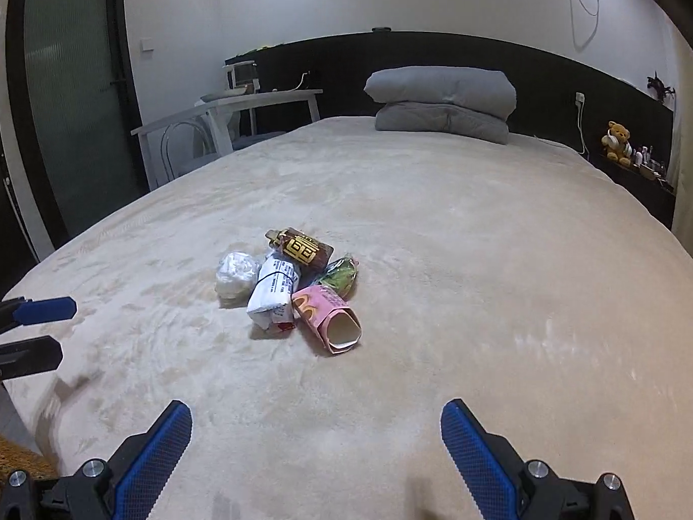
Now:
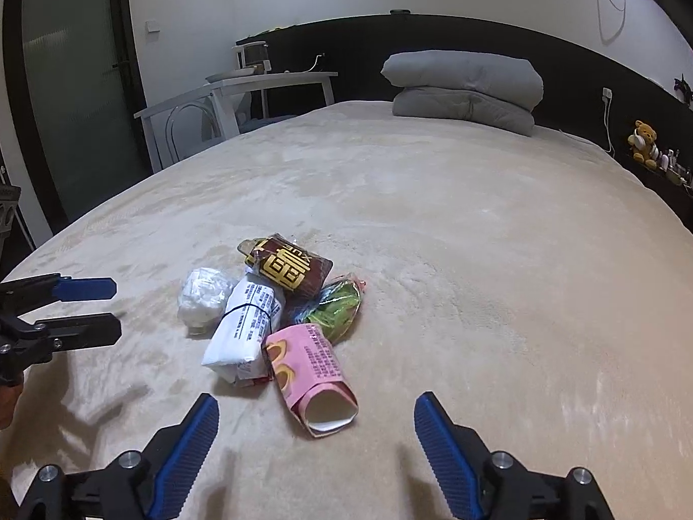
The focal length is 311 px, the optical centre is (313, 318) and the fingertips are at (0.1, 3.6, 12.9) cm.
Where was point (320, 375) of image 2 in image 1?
[335, 305]
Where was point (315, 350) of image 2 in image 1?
[329, 296]
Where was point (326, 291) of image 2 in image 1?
[330, 267]
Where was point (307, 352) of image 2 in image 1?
[324, 297]
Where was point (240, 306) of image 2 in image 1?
[271, 274]
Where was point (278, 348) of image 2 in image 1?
[302, 299]
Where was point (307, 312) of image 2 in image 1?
[318, 279]
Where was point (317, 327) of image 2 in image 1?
[328, 286]
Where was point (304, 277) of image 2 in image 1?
[316, 254]
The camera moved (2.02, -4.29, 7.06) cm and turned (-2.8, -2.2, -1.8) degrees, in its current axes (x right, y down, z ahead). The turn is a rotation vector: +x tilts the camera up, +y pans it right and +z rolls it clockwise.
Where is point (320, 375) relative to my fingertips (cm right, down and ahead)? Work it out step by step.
Same point in image 1: (335, 305)
Lens distortion: small
Without the rotation = (335, 305) rotated by (2.8, 2.2, 1.8) degrees = (348, 291)
Shift in y = 291 − 375 = -84 px
Pixels from centre = 291 − 318 = -27 px
Depth = (focal length × move down − pixels from centre × move ahead) ÷ shift = (311 × (-4.29) − (-27) × 7.06) ÷ (-84) = (-1334.19 − (-190.62)) ÷ (-84) = -1143.57 ÷ (-84) = 13.6 cm
Right of the camera = (x − centre x) × depth ÷ focal length = (320 − 313) × 13.6 ÷ 311 = 0.3 cm
Down from the camera = (y − centre y) × depth ÷ focal length = (375 − 318) × 13.6 ÷ 311 = 2.5 cm
From the fingertips = (right, down, depth) − fingertips = (0.3, 2.5, 13.6) − (0.1, 3.6, 12.9) = (0.2, -1.1, 0.7) cm
Between the fingers? maybe
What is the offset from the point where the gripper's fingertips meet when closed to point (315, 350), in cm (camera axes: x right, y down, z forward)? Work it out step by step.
Same point in image 1: (329, 296)
Lens distortion: small
Without the rotation = (329, 296) rotated by (2.8, 2.2, 1.8) degrees = (342, 281)
Shift in y = 281 − 350 = -69 px
Pixels from centre = 281 − 318 = -37 px
Depth = (focal length × move down − pixels from centre × move ahead) ÷ shift = (311 × (-4.29) − (-37) × 7.06) ÷ (-69) = (-1334.19 − (-261.22)) ÷ (-69) = -1072.97 ÷ (-69) = 15.6 cm
Right of the camera = (x − centre x) × depth ÷ focal length = (315 − 313) × 15.6 ÷ 311 = 0.1 cm
Down from the camera = (y − centre y) × depth ÷ focal length = (350 − 318) × 15.6 ÷ 311 = 1.6 cm
From the fingertips = (right, down, depth) − fingertips = (0.1, 1.6, 15.6) − (0.1, 3.6, 12.9) = (0.0, -2.0, 2.7) cm
Between the fingers? no
